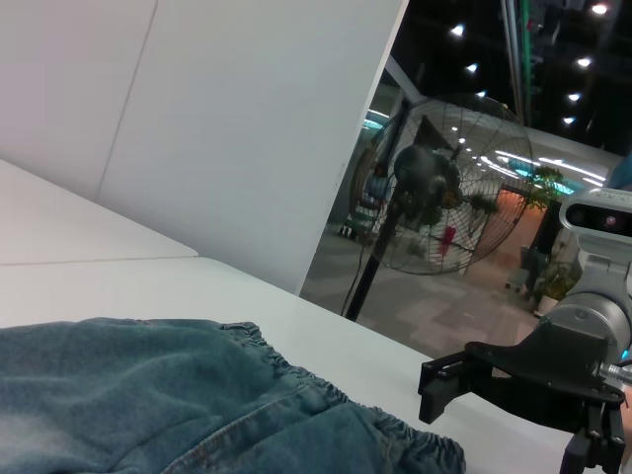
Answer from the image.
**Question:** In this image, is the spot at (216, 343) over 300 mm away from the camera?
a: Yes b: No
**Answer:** a

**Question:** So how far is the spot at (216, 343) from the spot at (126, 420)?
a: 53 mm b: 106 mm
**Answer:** b

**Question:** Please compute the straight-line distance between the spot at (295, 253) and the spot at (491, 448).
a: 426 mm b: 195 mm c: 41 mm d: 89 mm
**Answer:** a

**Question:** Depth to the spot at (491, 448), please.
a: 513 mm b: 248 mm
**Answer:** a

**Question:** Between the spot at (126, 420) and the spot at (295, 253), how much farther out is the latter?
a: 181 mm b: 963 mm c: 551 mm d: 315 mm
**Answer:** c

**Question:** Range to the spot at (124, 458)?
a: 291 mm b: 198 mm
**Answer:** a

